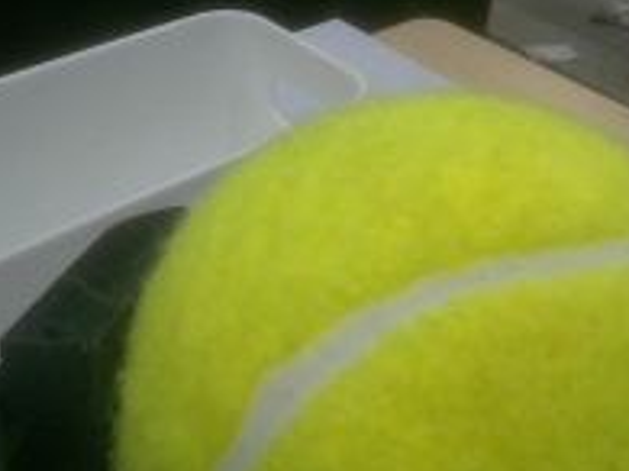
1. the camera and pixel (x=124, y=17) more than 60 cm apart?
yes
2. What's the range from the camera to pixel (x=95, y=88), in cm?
around 28.0 cm
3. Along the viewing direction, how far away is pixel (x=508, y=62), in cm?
around 51.2 cm
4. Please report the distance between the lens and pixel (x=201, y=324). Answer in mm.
around 57 mm
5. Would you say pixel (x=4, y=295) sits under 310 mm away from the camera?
yes
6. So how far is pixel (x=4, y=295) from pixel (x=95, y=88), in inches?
around 4.4 in
